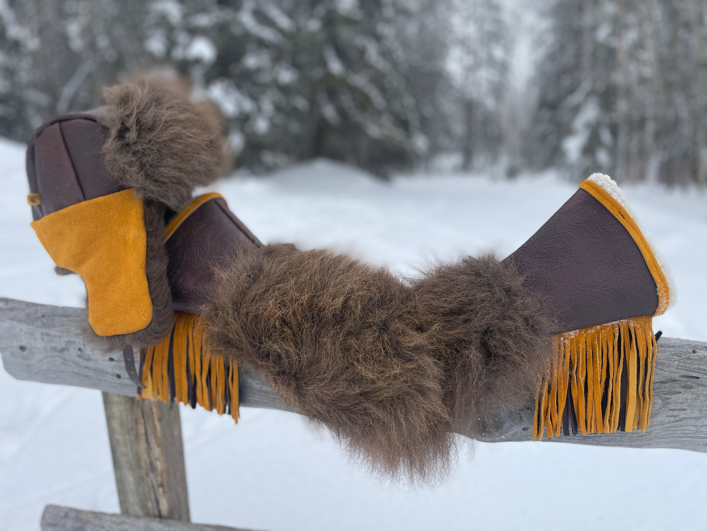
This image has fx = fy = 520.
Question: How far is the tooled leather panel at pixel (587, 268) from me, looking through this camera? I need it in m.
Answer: 0.536

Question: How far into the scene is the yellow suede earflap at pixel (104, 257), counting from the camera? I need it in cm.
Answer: 57.5

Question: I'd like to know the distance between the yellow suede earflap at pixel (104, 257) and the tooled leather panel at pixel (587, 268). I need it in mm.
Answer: 514

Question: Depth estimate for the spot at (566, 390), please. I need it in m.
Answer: 0.556

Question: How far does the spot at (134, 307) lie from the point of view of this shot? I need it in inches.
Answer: 22.3

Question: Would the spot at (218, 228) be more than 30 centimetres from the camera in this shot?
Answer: yes

